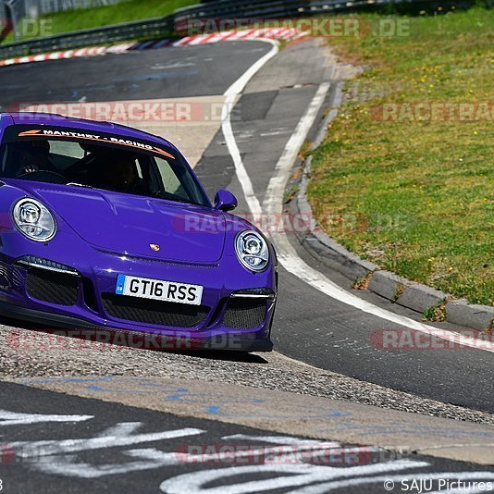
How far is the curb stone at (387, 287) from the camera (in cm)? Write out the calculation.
Edges: (371, 275), (402, 291)
Actual size ~ 31.0 cm
Size in pixels = sqrt((402 - 371)**2 + (291 - 275)**2) = 35 px
Focal length ~ 2290 px
Depth = focal length * actual size / size in pixels = 2290 * 31.0 / 35 = 2028.3 cm
